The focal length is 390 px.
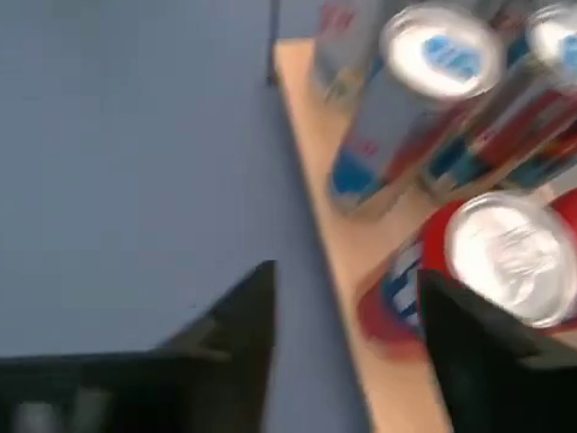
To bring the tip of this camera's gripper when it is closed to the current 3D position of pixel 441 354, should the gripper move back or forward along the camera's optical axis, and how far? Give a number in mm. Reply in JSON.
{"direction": "back", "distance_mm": 23}

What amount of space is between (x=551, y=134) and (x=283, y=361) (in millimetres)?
219

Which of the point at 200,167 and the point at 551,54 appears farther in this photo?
the point at 200,167

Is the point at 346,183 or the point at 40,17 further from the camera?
the point at 40,17

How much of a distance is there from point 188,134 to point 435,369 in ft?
0.960

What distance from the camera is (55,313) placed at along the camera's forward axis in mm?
272

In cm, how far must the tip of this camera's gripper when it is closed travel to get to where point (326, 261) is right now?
19.9

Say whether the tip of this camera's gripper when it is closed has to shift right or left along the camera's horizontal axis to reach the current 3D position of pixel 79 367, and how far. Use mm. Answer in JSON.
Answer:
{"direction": "left", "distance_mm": 37}

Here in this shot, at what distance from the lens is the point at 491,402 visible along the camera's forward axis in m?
0.067

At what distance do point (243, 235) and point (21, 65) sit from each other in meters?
0.238

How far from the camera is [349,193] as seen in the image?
0.246 meters

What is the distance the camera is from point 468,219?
14.3 cm

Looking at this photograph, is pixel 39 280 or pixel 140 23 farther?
pixel 140 23

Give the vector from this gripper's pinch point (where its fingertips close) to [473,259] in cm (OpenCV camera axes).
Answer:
(4.9, -0.4, 2.9)

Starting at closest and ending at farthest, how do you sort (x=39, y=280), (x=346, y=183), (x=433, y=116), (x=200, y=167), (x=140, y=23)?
(x=433, y=116) → (x=346, y=183) → (x=39, y=280) → (x=200, y=167) → (x=140, y=23)

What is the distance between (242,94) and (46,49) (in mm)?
170

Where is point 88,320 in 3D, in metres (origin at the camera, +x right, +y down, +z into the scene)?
(-0.135, 0.070, 0.272)

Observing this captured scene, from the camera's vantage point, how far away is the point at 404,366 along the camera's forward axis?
0.738 ft

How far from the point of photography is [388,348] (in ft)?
0.719

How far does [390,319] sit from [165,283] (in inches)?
6.64

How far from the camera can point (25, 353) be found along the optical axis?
0.261m

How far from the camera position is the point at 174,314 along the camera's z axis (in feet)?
0.916

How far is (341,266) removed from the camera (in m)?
0.251

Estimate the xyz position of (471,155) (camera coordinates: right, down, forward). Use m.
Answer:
(0.113, -0.038, 0.233)

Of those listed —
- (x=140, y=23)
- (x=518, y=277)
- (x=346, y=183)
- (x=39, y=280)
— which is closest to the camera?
(x=518, y=277)

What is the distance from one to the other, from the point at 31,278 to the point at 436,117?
280mm

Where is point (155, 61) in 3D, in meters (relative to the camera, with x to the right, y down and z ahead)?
(-0.119, -0.139, 0.358)
